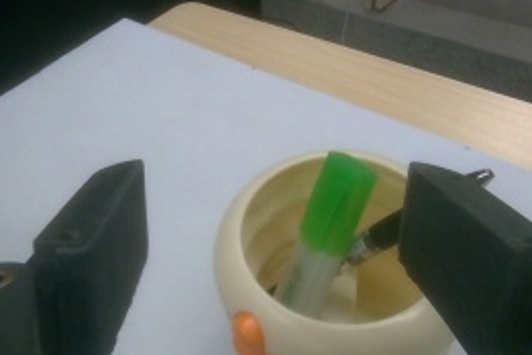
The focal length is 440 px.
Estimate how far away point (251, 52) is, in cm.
47.9
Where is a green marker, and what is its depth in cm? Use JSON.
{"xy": [331, 223], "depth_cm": 18.6}
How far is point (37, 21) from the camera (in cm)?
82.6
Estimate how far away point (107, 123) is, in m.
0.40
